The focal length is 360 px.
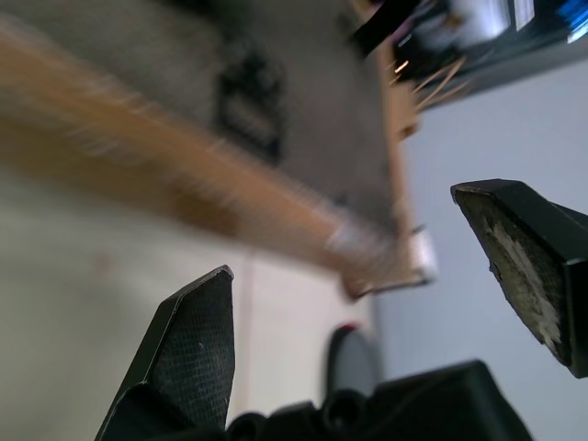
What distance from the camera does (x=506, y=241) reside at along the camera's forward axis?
77 mm

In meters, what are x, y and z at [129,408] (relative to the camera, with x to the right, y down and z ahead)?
(-0.030, 0.035, 0.066)

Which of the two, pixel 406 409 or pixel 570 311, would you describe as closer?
pixel 406 409

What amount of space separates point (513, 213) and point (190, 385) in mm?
76

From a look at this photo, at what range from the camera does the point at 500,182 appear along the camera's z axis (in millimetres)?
87

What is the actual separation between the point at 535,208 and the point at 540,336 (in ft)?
0.09

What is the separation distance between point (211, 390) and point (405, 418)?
0.178 feet

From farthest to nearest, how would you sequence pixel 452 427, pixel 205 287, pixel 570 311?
pixel 205 287 > pixel 570 311 > pixel 452 427

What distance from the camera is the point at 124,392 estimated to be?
0.07 m

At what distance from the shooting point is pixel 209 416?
79 millimetres

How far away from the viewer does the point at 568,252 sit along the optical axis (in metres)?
0.06

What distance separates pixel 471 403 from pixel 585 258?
1.49 inches

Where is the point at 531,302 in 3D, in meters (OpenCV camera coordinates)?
(0.050, 0.017, 0.074)

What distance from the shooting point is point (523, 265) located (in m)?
0.07

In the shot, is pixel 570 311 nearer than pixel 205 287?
Yes

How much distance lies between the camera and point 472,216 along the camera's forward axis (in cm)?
9.5

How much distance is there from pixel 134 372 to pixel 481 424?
0.06 meters

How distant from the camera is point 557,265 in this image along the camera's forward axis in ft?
0.20

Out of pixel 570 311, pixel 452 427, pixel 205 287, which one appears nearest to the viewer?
pixel 452 427

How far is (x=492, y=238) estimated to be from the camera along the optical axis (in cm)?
8.5

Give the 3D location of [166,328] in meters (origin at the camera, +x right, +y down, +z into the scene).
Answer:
(-0.027, 0.024, 0.079)

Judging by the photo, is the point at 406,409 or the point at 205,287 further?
the point at 205,287
